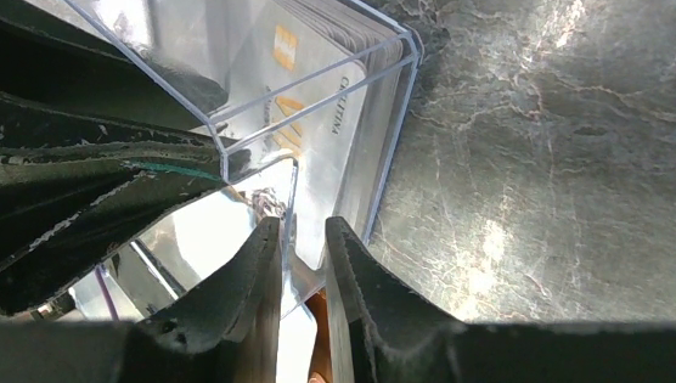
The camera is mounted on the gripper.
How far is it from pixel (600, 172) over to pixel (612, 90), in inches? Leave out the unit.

0.7

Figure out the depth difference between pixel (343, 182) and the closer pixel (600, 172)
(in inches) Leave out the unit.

1.6

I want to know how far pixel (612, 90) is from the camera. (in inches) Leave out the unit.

4.1

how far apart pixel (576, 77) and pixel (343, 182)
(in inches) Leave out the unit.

2.7

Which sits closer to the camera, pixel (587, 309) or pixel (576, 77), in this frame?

pixel (576, 77)

